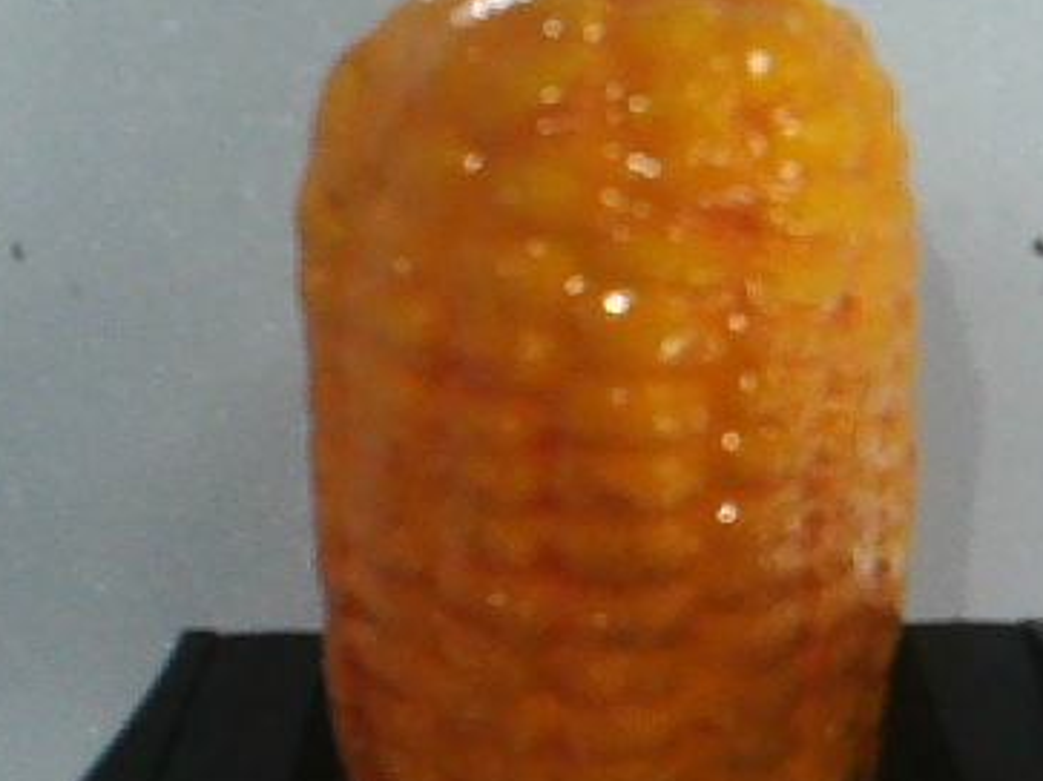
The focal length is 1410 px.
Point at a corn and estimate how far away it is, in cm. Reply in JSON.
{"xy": [610, 208], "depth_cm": 8.6}
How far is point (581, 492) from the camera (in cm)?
8.8
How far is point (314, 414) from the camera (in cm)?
9.8
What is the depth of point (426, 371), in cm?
8.9
